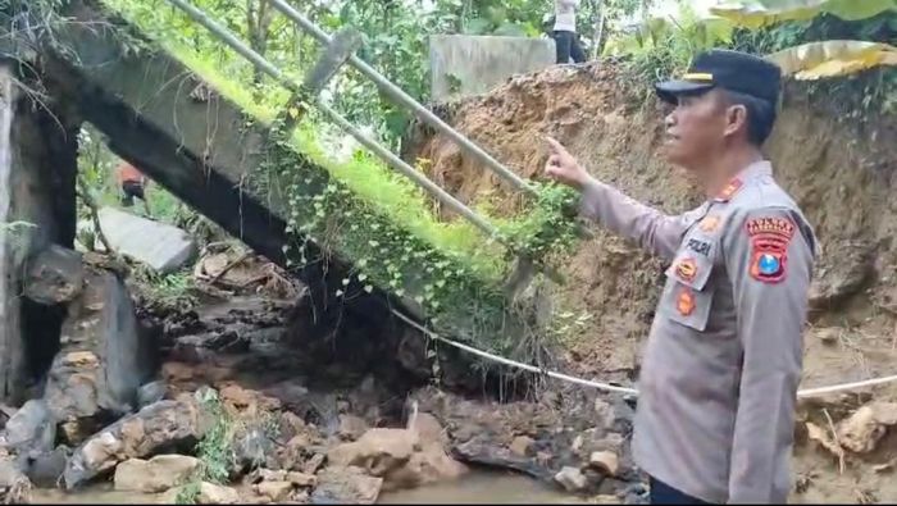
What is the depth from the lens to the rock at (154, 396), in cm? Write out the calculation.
Opposite edges: (137, 398), (167, 386)
True span parallel to the image plane ≈ 17.6 cm
Span in the image = √((167 - 137)² + (398 - 386)²) = 32 px
Focal length ≈ 1040 px
Distance from the camera = focal length · true span / span in the image = 1040 · 17.6 / 32 = 572.0 cm
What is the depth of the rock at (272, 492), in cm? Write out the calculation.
Opposite edges: (255, 487), (293, 487)
True span parallel to the image plane ≈ 14.2 cm
Span in the image = 293 - 255 = 38 px
Distance from the camera = focal length · true span / span in the image = 1040 · 14.2 / 38 = 388.6 cm
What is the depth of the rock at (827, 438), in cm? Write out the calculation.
Opposite edges: (805, 425), (844, 453)
True span parallel to the image plane ≈ 20.2 cm
Span in the image = √((844 - 805)² + (453 - 425)²) = 48 px
Distance from the camera = focal length · true span / span in the image = 1040 · 20.2 / 48 = 437.7 cm
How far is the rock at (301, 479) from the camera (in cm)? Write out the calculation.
Opposite edges: (285, 476), (315, 482)
True span parallel to the image plane ≈ 11.9 cm
Span in the image = √((315 - 285)² + (482 - 476)²) = 31 px
Distance from the camera = focal length · true span / span in the image = 1040 · 11.9 / 31 = 399.2 cm
